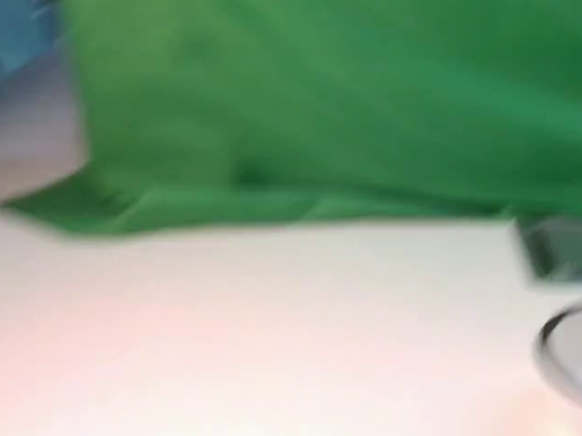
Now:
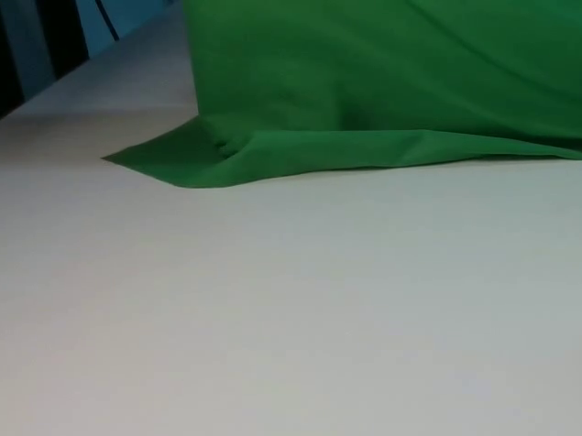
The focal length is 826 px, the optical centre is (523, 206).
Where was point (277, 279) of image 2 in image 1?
[168, 347]
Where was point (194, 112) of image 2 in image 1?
[84, 161]
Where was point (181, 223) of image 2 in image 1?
[66, 284]
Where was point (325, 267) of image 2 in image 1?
[220, 333]
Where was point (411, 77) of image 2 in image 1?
[314, 138]
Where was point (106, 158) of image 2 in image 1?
out of view
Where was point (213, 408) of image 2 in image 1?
out of view
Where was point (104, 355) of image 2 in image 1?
out of view
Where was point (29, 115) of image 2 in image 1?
out of view
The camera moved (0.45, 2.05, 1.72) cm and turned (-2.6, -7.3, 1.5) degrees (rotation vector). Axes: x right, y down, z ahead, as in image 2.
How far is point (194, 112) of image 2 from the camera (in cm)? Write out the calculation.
Match in image 1: (84, 161)
Lens distortion: small
Corrected for the turn = (84, 161) rotated by (2.6, 7.3, -1.5) degrees = (209, 136)
Parallax in y = 136 - 112 = 24 px
Pixels from centre = 136 - 206 = -70 px
Depth = (focal length × move down - pixels from centre × move ahead) / parallax = (826 × 2.05 - (-70) × 1.72) / 24 = (1693.3 - (-120.4)) / 24 = 1813.7 / 24 = 75.6 cm
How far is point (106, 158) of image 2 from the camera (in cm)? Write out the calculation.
Match in image 1: out of view, so can't triangulate
Estimated depth ≈ 64.7 cm
